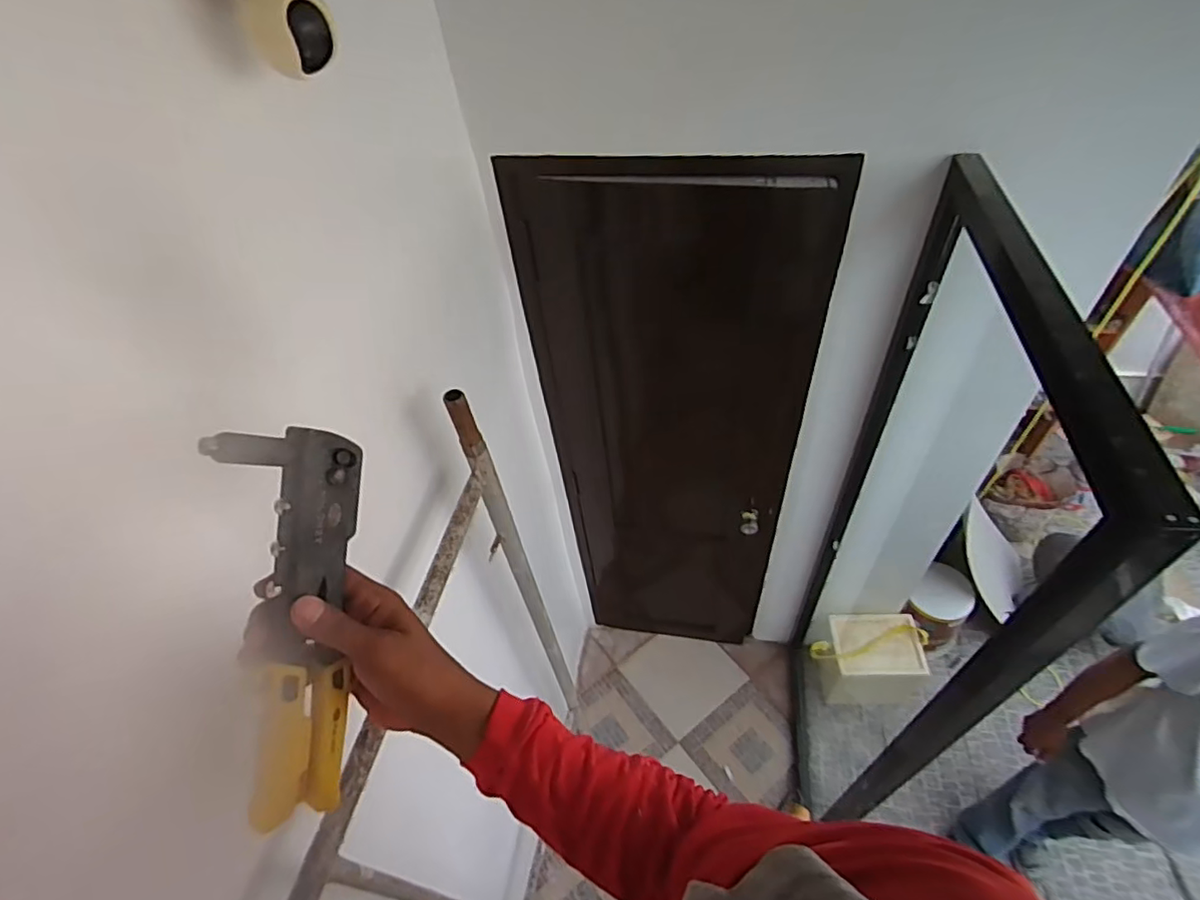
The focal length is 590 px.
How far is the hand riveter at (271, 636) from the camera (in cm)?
36.7
